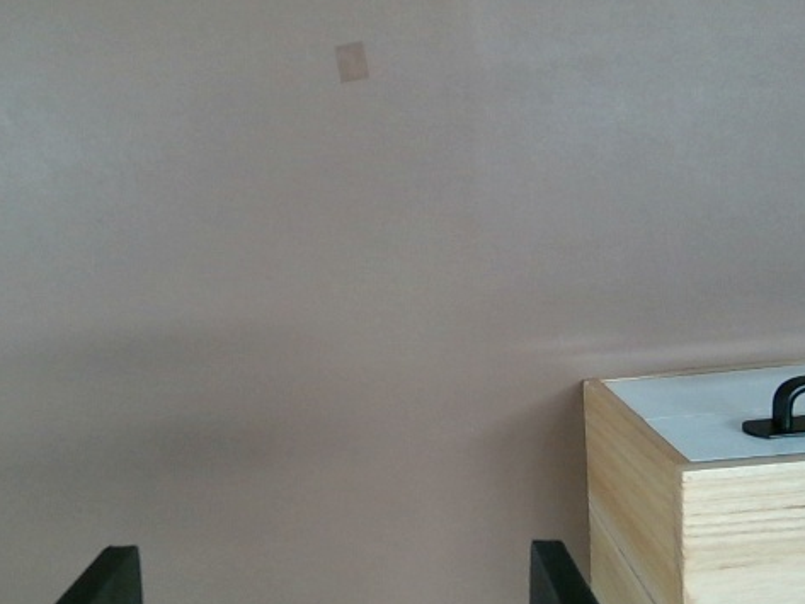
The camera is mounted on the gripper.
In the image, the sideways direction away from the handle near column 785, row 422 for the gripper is left.
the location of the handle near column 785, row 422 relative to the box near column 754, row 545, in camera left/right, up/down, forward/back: 3.9 centimeters right, 6.6 centimeters up and 3.5 centimeters forward
